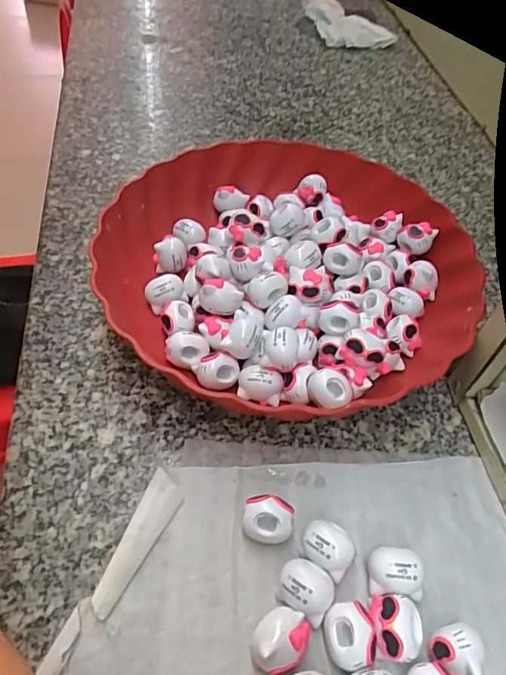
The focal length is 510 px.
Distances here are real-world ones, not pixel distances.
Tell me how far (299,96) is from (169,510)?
488 mm

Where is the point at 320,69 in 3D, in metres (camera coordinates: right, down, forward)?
(0.083, -0.329, 0.621)

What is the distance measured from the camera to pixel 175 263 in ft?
1.178

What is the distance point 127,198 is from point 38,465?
0.189 metres

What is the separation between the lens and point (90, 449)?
27.9cm

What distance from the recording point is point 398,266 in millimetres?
364

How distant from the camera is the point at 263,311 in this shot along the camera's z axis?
1.048ft

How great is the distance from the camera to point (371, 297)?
1.118ft

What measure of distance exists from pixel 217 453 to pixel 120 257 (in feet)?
0.490

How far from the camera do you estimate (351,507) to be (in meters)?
0.267

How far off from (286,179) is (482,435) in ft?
0.827

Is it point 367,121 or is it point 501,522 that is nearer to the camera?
point 501,522

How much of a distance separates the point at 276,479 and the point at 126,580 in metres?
0.089

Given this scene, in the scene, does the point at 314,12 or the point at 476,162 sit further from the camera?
the point at 314,12

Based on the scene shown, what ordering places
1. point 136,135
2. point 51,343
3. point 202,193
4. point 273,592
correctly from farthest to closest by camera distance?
point 136,135, point 202,193, point 51,343, point 273,592

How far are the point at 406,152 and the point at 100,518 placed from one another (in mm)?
441

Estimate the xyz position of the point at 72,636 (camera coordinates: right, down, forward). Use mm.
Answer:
(-78, 129, 218)

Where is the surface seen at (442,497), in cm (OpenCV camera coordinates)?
(10.2, 8.6, 27.2)

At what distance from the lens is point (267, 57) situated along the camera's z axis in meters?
0.635

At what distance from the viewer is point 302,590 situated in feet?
0.724

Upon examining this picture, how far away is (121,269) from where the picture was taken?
0.341 metres

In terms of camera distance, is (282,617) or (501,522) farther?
(501,522)

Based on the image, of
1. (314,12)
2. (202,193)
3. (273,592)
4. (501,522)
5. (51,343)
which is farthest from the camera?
(314,12)
